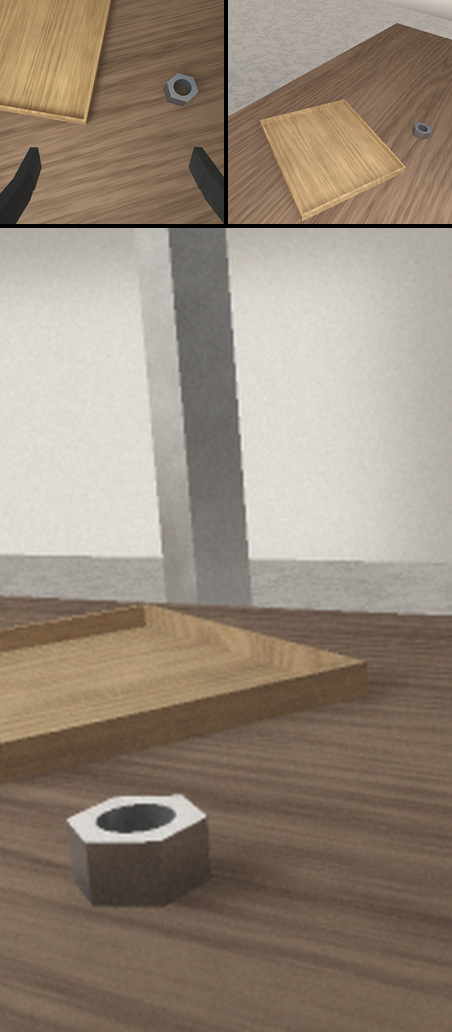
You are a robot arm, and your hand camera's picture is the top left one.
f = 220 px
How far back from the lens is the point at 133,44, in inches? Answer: Approximately 13.7 inches.
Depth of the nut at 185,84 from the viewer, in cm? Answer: About 32.1 centimetres from the camera.
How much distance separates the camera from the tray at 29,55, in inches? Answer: Around 13.1 inches.
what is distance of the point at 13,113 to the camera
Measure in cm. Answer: That's 31.0 centimetres.
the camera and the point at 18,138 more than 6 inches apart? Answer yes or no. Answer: Yes.
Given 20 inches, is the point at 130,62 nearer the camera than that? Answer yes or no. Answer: Yes.
